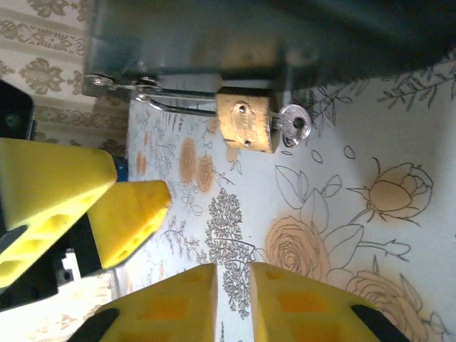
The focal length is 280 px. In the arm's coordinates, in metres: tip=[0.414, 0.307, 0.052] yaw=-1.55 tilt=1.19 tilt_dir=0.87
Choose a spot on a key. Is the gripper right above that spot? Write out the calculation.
Key: at (292, 130)
Spot straight below the gripper: (316, 268)
Error right in the picture ≈ -0.001 m
Error up in the picture ≈ 0.058 m
Picture right, in the arm's axes = (cos(yaw), sin(yaw)) = (cos(-1.55), sin(-1.55)) = (0.021, -1.000)
Picture up, in the arm's axes = (-sin(yaw), cos(yaw)) = (1.000, 0.021)
Move = error right × picture right + error up × picture up = -0.001 × (0.021, -1.000) + 0.058 × (1.000, 0.021) = (0.058, 0.002) m
Goal = tip + move = (0.414, 0.307) + (0.058, 0.002) = (0.472, 0.309) m
Length of the move = √(0.058² + 0.002²) = 0.058 m
Lined up (within 0.02 m)? 0.058 ≥ 0.02, so no
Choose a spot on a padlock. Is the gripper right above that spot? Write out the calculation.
Padlock: at (246, 121)
Spot straight below the gripper: (316, 268)
Error right in the picture ≈ -0.011 m
Error up in the picture ≈ 0.062 m
Picture right, in the arm's axes = (cos(yaw), sin(yaw)) = (cos(-1.55), sin(-1.55)) = (0.021, -1.000)
Picture up, in the arm's axes = (-sin(yaw), cos(yaw)) = (1.000, 0.021)
Move = error right × picture right + error up × picture up = -0.011 × (0.021, -1.000) + 0.062 × (1.000, 0.021) = (0.062, 0.012) m
Goal = tip + move = (0.414, 0.307) + (0.062, 0.012) = (0.476, 0.319) m
Length of the move = √(0.062² + 0.012²) = 0.063 m
Lined up (within 0.02 m)? 0.063 ≥ 0.02, so no
